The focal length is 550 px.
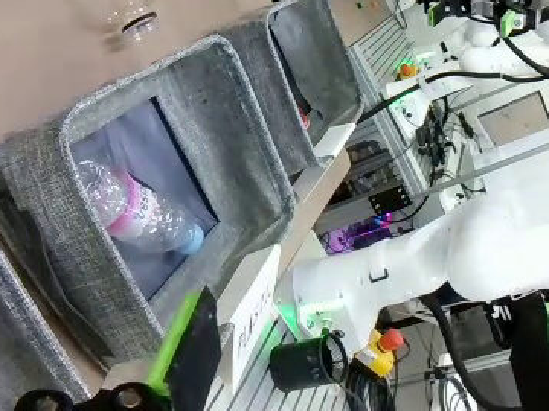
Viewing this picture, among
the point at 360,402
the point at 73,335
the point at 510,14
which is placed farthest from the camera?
the point at 360,402

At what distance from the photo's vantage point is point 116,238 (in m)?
0.48

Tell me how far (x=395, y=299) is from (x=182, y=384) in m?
0.85

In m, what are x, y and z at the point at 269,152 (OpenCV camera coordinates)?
(-0.006, -0.058, 0.609)

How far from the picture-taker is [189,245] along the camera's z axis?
0.57m

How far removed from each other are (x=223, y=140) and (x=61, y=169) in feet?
0.94

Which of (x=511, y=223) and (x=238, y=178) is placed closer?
(x=238, y=178)

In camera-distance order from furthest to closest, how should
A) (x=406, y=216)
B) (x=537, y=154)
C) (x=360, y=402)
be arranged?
(x=406, y=216) > (x=537, y=154) > (x=360, y=402)

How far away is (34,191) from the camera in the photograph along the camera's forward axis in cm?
36.5

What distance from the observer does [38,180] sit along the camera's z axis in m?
0.36

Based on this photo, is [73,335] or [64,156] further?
[73,335]

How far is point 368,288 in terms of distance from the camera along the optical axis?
932 mm

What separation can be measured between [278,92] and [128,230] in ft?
0.98

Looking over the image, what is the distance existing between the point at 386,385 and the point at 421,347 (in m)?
0.26

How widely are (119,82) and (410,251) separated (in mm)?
627

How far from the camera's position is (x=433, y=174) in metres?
2.15

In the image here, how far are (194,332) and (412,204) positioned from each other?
6.590 feet

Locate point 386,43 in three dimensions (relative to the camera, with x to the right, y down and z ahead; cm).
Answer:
(48.6, -71.3, 232.2)

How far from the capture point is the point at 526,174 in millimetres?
1885

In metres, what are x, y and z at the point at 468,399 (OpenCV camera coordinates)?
(0.466, 0.484, 1.243)

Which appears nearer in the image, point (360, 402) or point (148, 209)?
point (148, 209)

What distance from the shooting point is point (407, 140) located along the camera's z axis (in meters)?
1.97

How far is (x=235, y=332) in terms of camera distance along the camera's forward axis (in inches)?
18.46
